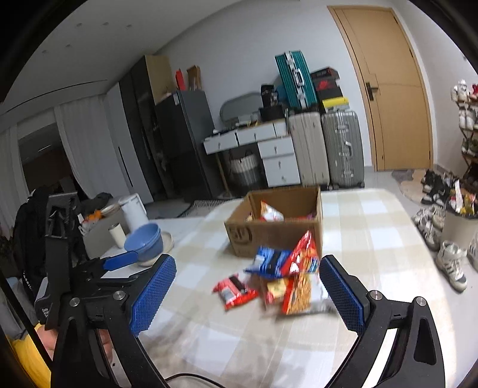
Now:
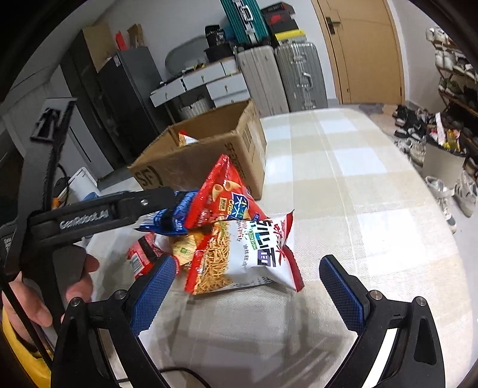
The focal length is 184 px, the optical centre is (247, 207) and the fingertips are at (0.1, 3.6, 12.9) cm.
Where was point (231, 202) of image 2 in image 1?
[310, 262]
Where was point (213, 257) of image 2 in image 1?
[300, 293]
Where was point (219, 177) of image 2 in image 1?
[304, 246]
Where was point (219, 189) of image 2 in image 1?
[304, 253]
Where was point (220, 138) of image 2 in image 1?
[307, 222]
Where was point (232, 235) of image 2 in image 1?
[313, 281]
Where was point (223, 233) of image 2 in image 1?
[306, 280]
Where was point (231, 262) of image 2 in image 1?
[312, 296]
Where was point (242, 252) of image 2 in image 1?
[319, 291]
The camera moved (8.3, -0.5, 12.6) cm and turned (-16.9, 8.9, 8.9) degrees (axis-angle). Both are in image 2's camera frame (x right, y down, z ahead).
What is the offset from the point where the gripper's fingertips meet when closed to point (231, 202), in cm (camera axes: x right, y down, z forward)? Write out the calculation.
Match in image 1: (310, 262)
Lens distortion: too large to triangulate
Depth by eye ≈ 19.2 cm
Right of the camera = (x - centre x) × depth / focal length = (231 - 247) × 19.2 / 184 = -1.7 cm
Down from the camera = (y - centre y) × depth / focal length = (202 - 207) × 19.2 / 184 = -0.5 cm
Offset = (right, down, depth) - fingertips = (-1.7, -0.5, 19.2) - (0.1, 3.6, 12.9) = (-1.8, -4.1, 6.3) cm
Would closing now pinch that exact spot? no
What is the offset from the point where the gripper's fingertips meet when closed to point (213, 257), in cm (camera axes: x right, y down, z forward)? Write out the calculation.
Match in image 1: (300, 293)
Lens distortion: too large to triangulate
Depth by eye ≈ 16.0 cm
Right of the camera ≈ -3.1 cm
Down from the camera ≈ 4.6 cm
Offset = (right, down, depth) - fingertips = (-3.1, 4.6, 16.0) - (0.1, 3.6, 12.9) = (-3.2, 1.0, 3.1) cm
Would closing now pinch that exact spot? no
